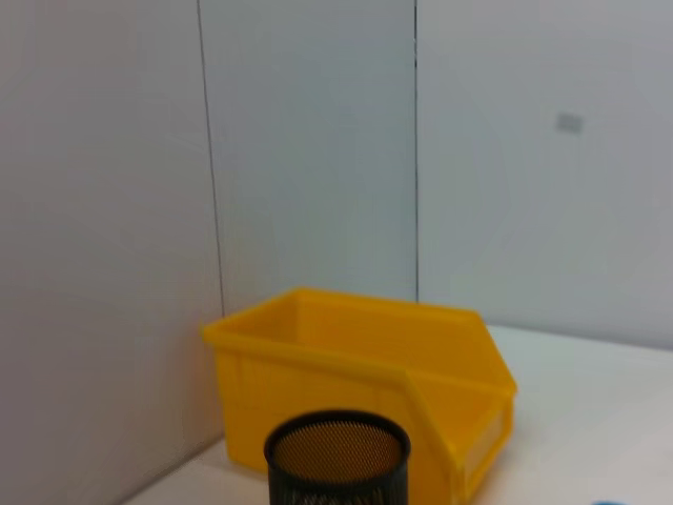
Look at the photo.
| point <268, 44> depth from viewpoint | 612 mm. |
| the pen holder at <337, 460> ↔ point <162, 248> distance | 225 mm. |
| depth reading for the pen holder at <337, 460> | 399 mm. |
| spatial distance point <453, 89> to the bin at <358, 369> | 529 mm. |
